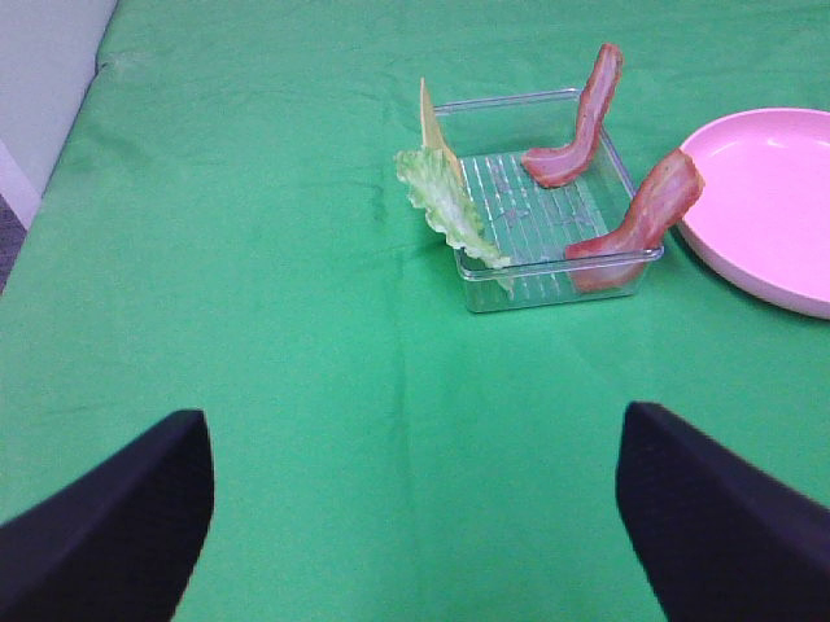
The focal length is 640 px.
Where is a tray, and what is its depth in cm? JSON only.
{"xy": [532, 220], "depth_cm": 50.4}
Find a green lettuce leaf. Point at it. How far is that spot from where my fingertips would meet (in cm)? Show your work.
Where the fingertips would meet: pixel (412, 450), depth ≈ 12.1 cm
Green lettuce leaf: pixel (436, 191), depth ≈ 42.9 cm
Forward = object depth − fingertip depth = 42.9 − 12.1 = 30.8 cm
Right of the fingertips ≈ 1.6 cm
Down from the fingertips ≈ -9.3 cm
Distance = √(forward² + right² + down²) = √(30.8² + 1.6² + (-9.3)²) = 32.2 cm
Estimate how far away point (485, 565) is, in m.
0.340
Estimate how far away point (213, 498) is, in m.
0.122
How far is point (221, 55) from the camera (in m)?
0.691
